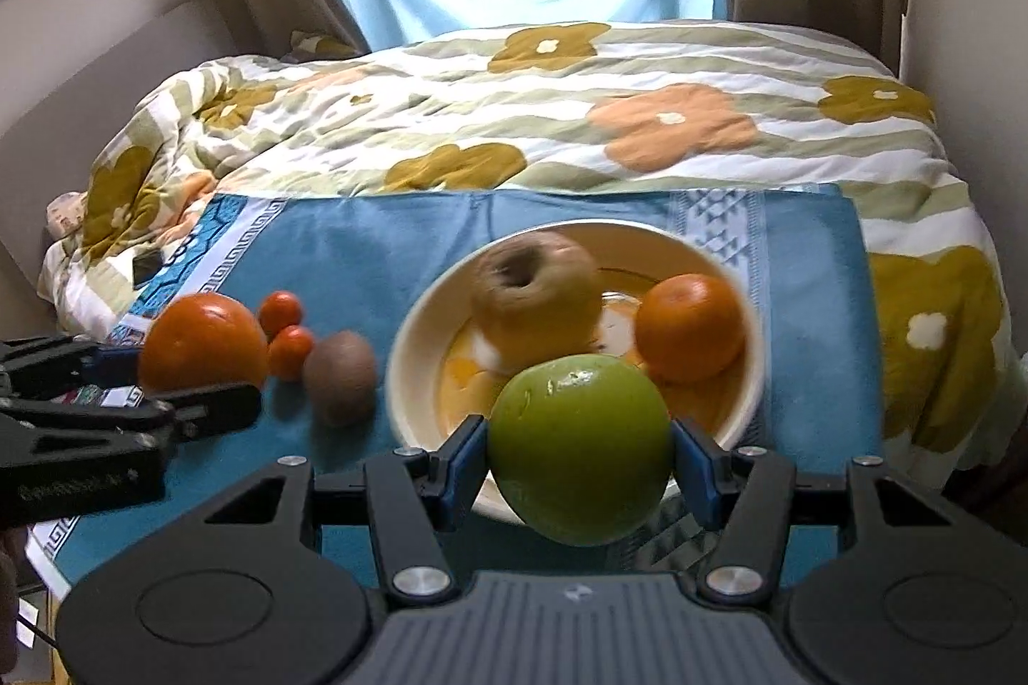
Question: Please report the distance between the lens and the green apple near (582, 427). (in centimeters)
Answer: Its depth is about 11.9 cm.

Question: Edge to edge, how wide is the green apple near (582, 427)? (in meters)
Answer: It's about 0.045 m across.

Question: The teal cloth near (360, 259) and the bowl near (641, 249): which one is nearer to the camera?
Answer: Pretty sure it's the bowl.

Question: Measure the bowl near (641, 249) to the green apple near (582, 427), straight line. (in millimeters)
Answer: It's about 232 mm.

